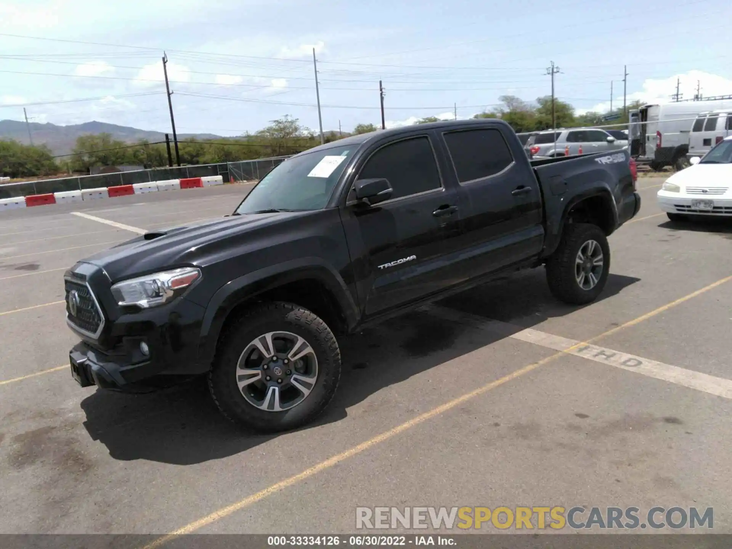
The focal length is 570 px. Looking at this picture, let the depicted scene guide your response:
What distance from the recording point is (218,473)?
130 inches

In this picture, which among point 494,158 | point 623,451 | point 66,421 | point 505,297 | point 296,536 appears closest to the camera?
point 296,536

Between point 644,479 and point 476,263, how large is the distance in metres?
2.23

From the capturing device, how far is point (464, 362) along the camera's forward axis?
463 cm

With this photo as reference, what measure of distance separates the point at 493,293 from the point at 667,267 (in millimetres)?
2455

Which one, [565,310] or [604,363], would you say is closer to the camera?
[604,363]

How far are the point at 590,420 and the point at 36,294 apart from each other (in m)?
7.81

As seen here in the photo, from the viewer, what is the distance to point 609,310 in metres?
5.66

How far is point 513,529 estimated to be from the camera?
2.68 m

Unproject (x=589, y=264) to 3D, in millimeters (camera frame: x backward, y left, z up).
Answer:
(-5820, -2301, 108)

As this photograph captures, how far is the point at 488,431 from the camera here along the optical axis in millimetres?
3523

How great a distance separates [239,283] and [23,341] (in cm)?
396

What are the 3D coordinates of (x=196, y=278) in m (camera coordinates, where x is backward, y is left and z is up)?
(-3.37, 1.01, -0.02)

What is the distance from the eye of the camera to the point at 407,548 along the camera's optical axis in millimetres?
2623

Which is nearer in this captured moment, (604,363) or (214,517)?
(214,517)

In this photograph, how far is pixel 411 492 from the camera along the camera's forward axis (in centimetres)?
297

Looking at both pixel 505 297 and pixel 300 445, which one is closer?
pixel 300 445

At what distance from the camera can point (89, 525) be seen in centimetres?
291

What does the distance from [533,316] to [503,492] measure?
2.95 m

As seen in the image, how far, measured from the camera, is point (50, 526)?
2.93m

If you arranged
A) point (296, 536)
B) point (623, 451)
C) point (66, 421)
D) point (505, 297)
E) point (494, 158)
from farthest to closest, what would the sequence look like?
point (505, 297)
point (494, 158)
point (66, 421)
point (623, 451)
point (296, 536)

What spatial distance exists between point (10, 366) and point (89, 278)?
2.59 metres

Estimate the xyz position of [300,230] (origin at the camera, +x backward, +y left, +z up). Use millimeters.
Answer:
(-3824, 442, 298)
